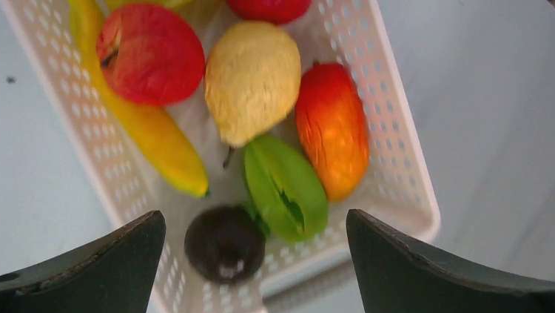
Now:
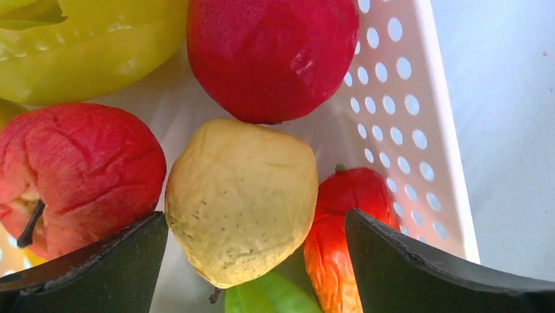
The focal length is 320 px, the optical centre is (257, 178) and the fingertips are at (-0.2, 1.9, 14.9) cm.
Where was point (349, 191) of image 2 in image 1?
[322, 73]
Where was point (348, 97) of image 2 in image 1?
[323, 22]
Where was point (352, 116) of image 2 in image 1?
[326, 36]
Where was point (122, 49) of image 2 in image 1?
out of view
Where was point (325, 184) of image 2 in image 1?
[306, 73]
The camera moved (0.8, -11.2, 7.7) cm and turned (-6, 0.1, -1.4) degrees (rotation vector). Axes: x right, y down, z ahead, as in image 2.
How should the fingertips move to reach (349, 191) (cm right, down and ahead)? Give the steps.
Match in image 1: (322, 73)
Lens distortion: small
Corrected for the turn = (322, 73) rotated by (6, -0.1, 1.4) degrees = (327, 36)
Shift in y = 36 − 191 = -155 px
Pixels from centre = 36 − 178 = -142 px
Depth = (focal length × move down − pixels from centre × move ahead) / shift = (320 × (-11.2) − (-142) × 7.7) / (-155) = (-3584 − (-1093.4)) / (-155) = -2490.6 / (-155) = 16.1 cm
Right of the camera = (x − centre x) × depth / focal length = (349 − 257) × 16.1 / 320 = 4.6 cm
Down from the camera = (y − centre y) × depth / focal length = (191 − 178) × 16.1 / 320 = 0.7 cm
Offset = (right, down, depth) − fingertips = (4.6, 0.7, 16.1) − (-0.2, 1.9, 14.9) = (4.8, -1.2, 1.2) cm
Between the fingers? no
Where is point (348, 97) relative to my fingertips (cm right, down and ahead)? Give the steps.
Match in image 1: (323, 22)
Lens distortion: small
Corrected for the turn = (323, 22) rotated by (6, -0.1, 1.4) degrees = (331, -20)
Shift in y = -20 − 97 = -117 px
Pixels from centre = -20 − 178 = -198 px
Depth = (focal length × move down − pixels from centre × move ahead) / shift = (320 × (-11.2) − (-198) × 7.7) / (-117) = (-3584 − (-1524.6)) / (-117) = -2059.4 / (-117) = 17.6 cm
Right of the camera = (x − centre x) × depth / focal length = (348 − 257) × 17.6 / 320 = 5.0 cm
Down from the camera = (y − centre y) × depth / focal length = (97 − 178) × 17.6 / 320 = -4.5 cm
Offset = (right, down, depth) − fingertips = (5.0, -4.5, 17.6) − (-0.2, 1.9, 14.9) = (5.2, -6.4, 2.7) cm
Between the fingers? no
